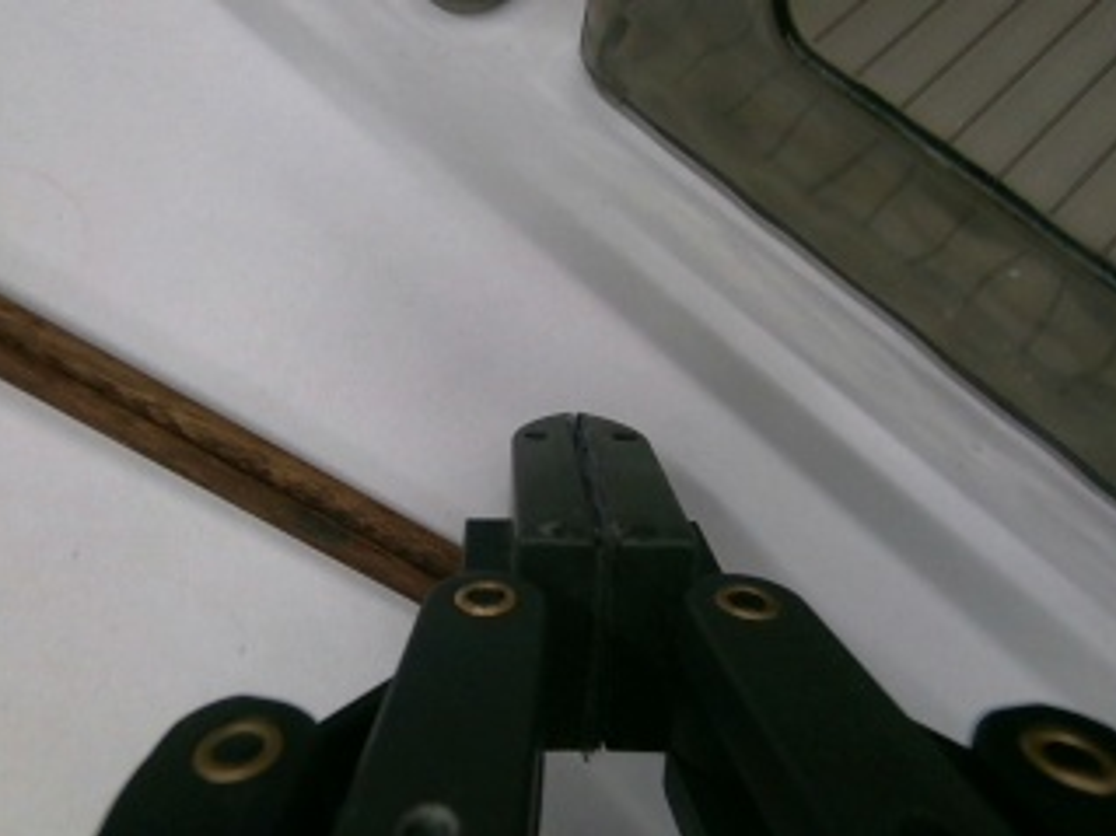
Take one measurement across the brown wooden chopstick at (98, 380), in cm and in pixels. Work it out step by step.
Real size: about 1.0 cm
Opposite edges: (79, 417), (111, 359)
Apparent size = sqrt((111 - 79)^2 + (417 - 359)^2) = 66 px
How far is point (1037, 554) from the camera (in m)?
0.108
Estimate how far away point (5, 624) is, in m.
0.107
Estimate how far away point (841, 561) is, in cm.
10.9
